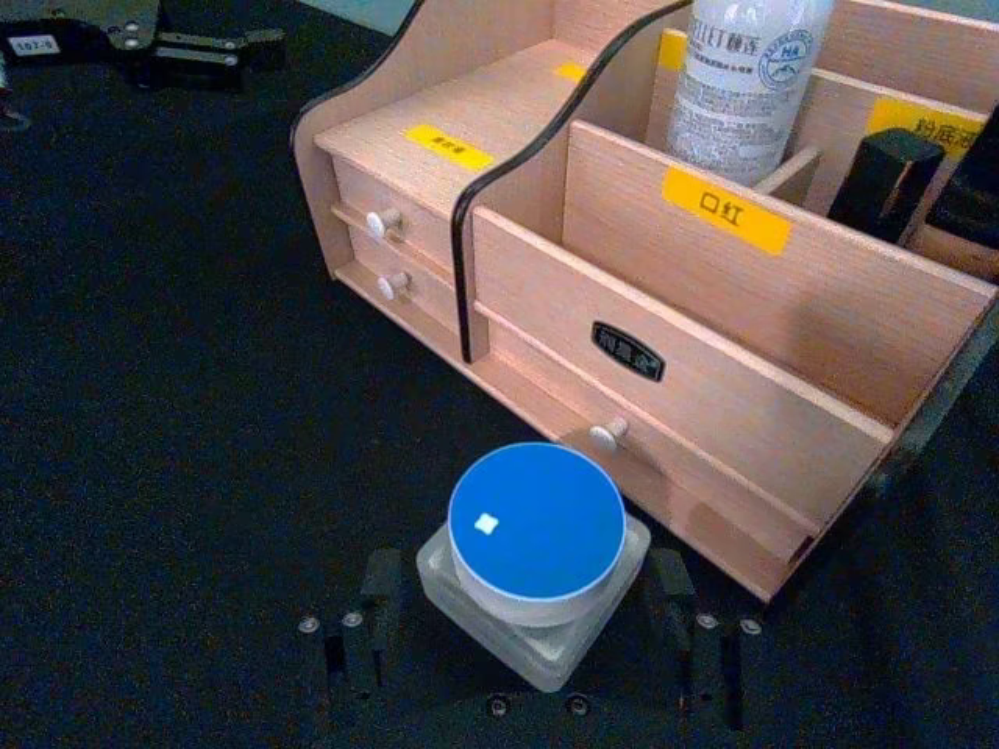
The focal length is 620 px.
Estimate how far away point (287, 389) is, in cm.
29.5
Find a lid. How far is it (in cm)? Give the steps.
Pixel: (536, 515)
Opposite edges: (448, 521), (625, 521)
Apparent size = 625 - 448 = 177 px
True size: about 5.2 cm
Distance from the camera = focal length * true size / apparent size = 620 * 5.2 / 177 = 18.2 cm
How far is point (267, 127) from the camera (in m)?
0.477
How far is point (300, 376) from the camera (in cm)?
30.0
